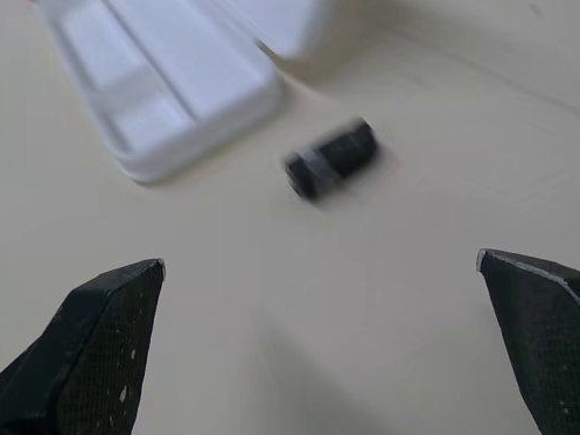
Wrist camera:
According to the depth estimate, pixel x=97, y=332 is 6.6 centimeters from the camera.
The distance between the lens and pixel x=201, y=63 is 24.9 centimeters.
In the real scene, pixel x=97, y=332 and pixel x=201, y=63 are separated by 20.9 centimeters, point to point.
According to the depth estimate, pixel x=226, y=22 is 26.6 centimeters from the camera.
